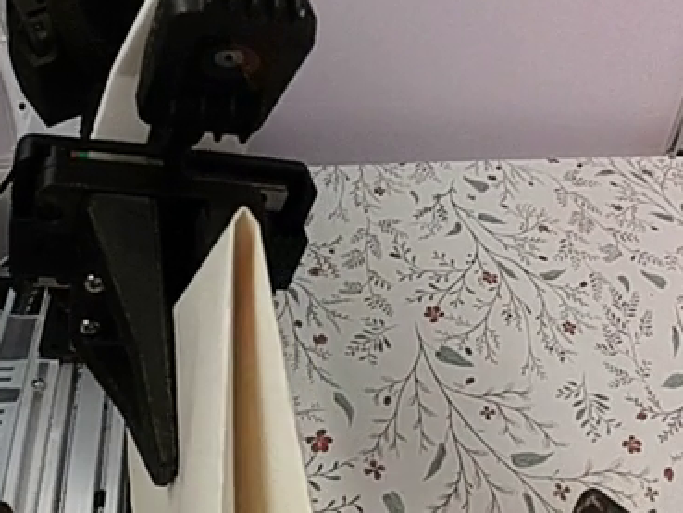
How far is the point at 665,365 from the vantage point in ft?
1.70

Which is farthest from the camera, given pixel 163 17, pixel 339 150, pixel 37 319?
pixel 339 150

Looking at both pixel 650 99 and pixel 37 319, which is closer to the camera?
pixel 37 319

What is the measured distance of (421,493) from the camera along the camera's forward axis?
0.43 m

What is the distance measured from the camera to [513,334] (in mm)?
542

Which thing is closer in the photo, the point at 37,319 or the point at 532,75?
the point at 37,319

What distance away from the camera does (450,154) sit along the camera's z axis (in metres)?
0.79

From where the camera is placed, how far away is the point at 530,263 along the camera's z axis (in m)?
0.61

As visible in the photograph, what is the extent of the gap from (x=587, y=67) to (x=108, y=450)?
69.3cm

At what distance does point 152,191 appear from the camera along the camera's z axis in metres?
0.18

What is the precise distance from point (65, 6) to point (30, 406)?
1.150ft

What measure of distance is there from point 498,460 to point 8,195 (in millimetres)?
572

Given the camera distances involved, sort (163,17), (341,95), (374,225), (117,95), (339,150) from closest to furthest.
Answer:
(163,17), (117,95), (374,225), (341,95), (339,150)

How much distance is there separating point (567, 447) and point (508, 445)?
4.9 centimetres

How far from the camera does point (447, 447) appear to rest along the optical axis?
1.493ft

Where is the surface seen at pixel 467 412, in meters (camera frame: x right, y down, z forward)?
(0.099, 0.122, 0.480)

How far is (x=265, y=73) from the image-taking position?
0.15m

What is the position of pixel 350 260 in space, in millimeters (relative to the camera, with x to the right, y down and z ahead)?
(9, 3, 600)

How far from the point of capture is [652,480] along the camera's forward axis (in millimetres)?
433

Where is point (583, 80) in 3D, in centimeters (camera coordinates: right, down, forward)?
(31.6, -22.1, 75.2)

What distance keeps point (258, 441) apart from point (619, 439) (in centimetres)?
44.0

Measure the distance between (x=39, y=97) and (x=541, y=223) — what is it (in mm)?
534

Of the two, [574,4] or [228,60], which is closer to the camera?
[228,60]
